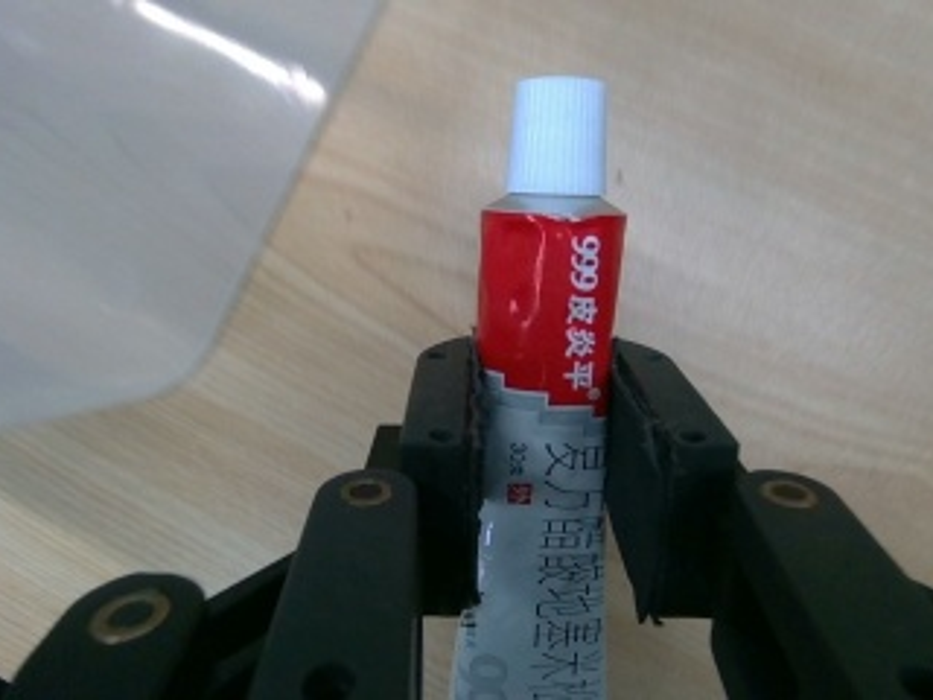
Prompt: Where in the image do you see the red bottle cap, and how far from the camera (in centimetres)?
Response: red bottle cap not visible

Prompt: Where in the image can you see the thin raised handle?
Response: no thin raised handle visible

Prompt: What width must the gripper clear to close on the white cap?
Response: about 1.4 centimeters

